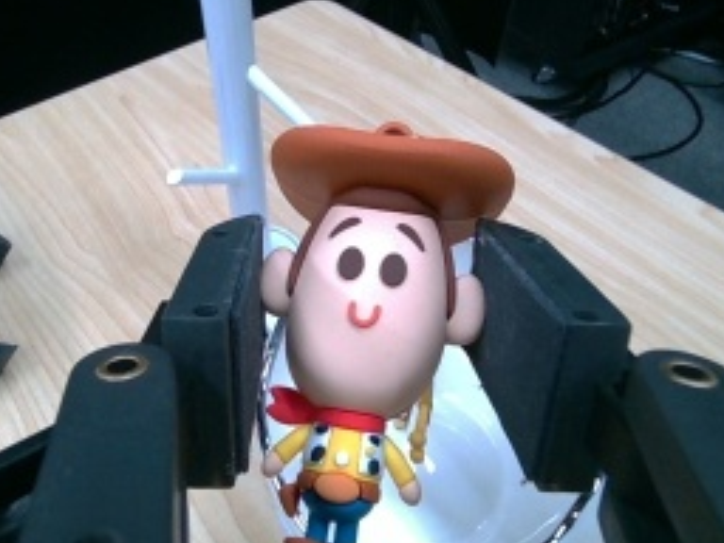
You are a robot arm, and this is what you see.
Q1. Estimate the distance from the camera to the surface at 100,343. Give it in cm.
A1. 33cm, roughly.

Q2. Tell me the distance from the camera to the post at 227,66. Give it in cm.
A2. That's 25cm.

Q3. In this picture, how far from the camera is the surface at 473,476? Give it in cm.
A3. 27cm or so.

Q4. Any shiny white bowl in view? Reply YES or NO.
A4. YES

